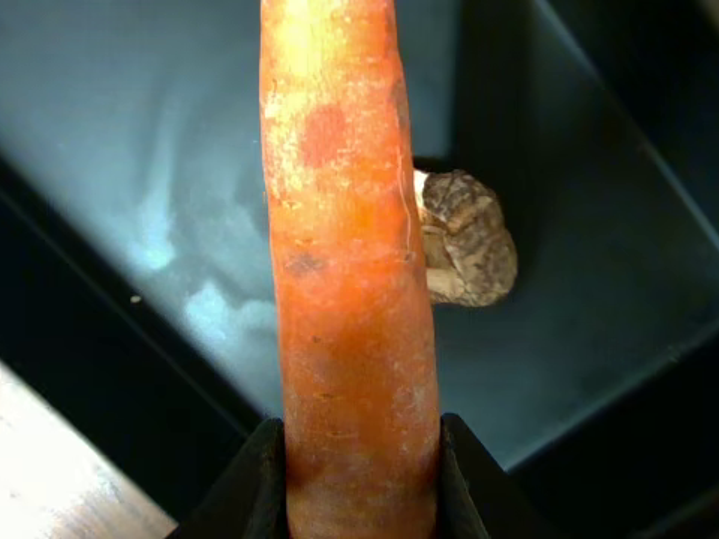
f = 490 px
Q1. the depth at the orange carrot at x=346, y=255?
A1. 7.6 cm.

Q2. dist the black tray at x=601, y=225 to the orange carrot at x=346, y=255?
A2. 11.0 cm.

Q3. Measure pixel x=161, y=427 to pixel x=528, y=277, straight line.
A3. 12.9 cm.

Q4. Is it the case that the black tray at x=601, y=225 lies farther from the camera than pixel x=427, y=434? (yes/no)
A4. Yes.

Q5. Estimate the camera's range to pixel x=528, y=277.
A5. 15.9 cm.

